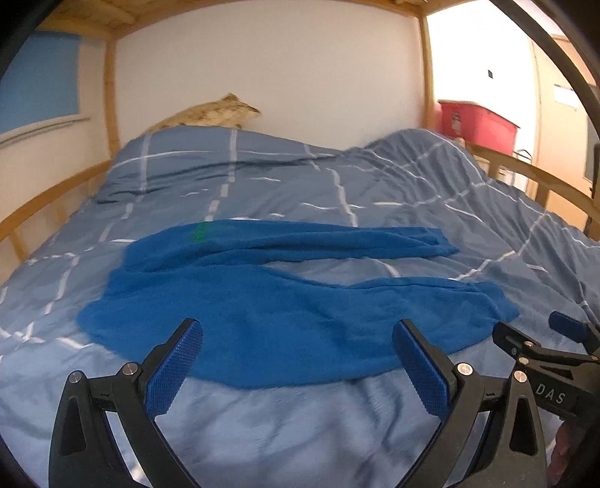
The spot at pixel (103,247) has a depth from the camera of 15 inches.
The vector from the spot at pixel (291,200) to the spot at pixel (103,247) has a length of 18 inches.
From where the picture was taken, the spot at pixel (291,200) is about 21 inches away.
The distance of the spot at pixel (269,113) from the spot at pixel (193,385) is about 47 inches.
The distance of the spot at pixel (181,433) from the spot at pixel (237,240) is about 12 inches.
